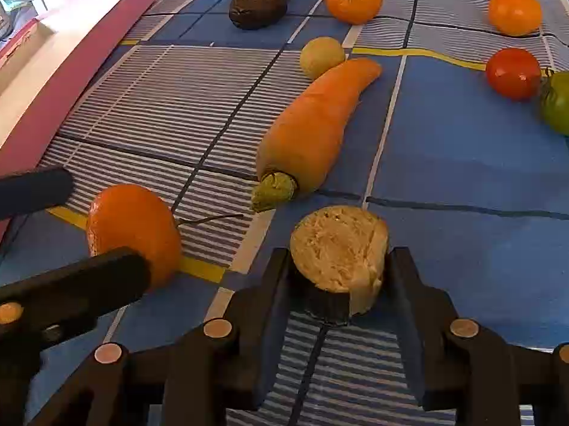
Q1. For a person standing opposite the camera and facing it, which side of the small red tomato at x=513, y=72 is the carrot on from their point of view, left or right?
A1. right

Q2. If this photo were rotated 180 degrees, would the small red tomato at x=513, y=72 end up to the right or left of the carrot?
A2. left

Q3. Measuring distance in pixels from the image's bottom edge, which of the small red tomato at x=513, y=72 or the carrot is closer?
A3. the carrot

